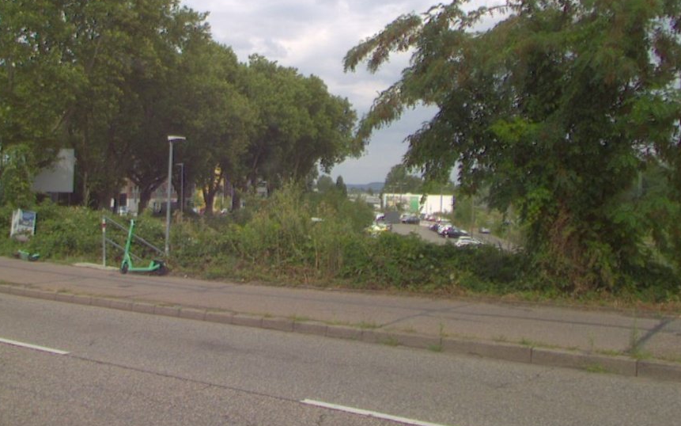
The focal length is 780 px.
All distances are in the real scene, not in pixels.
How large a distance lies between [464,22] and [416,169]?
317 cm

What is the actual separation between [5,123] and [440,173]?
35970 millimetres

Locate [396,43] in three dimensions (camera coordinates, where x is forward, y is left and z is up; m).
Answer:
(14.85, -1.01, 3.06)

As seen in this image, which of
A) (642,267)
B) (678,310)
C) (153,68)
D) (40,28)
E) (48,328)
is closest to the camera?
(48,328)

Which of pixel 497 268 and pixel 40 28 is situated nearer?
pixel 497 268

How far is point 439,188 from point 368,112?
1.64m

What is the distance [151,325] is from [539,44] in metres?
6.24

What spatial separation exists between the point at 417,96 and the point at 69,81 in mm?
34214

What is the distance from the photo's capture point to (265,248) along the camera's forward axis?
15.7m

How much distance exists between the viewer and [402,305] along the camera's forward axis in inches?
472

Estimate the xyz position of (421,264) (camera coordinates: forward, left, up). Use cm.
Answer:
(1427, -139, -88)

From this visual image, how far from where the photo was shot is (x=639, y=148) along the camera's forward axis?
11938 millimetres

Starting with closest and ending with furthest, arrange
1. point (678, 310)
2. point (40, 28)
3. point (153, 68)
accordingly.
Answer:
point (678, 310) < point (40, 28) < point (153, 68)

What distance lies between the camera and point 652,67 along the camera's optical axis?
11.8 metres

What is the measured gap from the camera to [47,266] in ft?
57.8

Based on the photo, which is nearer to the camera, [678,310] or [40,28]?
[678,310]

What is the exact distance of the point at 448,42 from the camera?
39.7 ft

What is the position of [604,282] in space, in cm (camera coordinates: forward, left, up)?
(1300, -401, -102)

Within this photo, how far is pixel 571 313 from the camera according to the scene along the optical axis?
11.4 metres

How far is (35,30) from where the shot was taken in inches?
1639

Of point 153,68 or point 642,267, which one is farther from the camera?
point 153,68

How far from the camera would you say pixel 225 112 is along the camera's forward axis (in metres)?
59.1

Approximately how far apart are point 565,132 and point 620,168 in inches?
34.0
